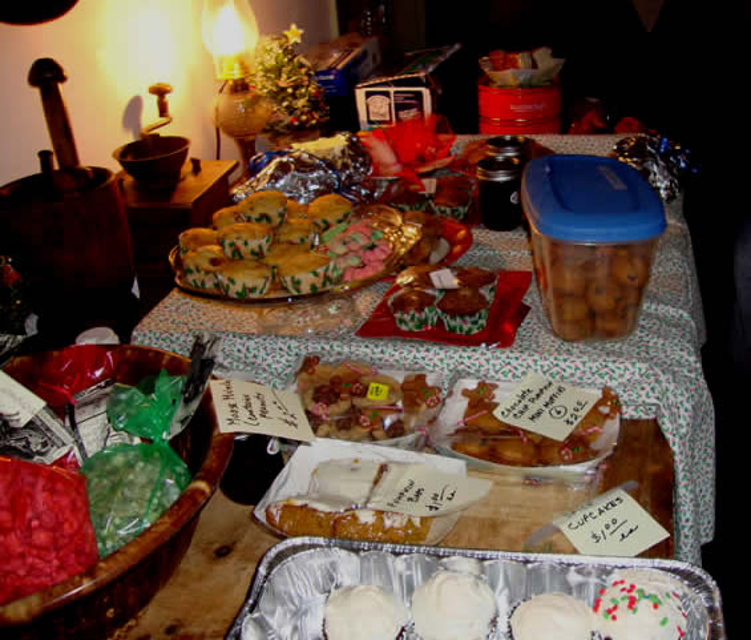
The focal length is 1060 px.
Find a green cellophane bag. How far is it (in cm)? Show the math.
Position in the image: (136, 466)
Endpoints: (107, 555), (162, 370)
Span in pixels = √((162 − 107)² + (555 − 370)²) = 193 px
Actual span ≈ 17.0 cm
Depth = focal length × actual span ÷ span in pixels = 1060 × 17.0 ÷ 193 = 93.4 cm
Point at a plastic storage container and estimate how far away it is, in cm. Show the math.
Position in the image: (590, 242)
Endpoints: (581, 156), (601, 339)
Span in pixels = √((601 − 581)² + (339 − 156)²) = 184 px
Actual span ≈ 19.8 cm
Depth = focal length × actual span ÷ span in pixels = 1060 × 19.8 ÷ 184 = 114.1 cm
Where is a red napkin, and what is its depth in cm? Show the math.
Position in the image: (492, 331)
Endpoints: (355, 333), (528, 308)
Span in pixels = √((528 − 355)² + (333 − 308)²) = 175 px
Actual span ≈ 20.1 cm
Depth = focal length × actual span ÷ span in pixels = 1060 × 20.1 ÷ 175 = 121.7 cm
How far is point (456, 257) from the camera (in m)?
1.338
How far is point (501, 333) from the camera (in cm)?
117.9
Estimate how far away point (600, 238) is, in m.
1.081
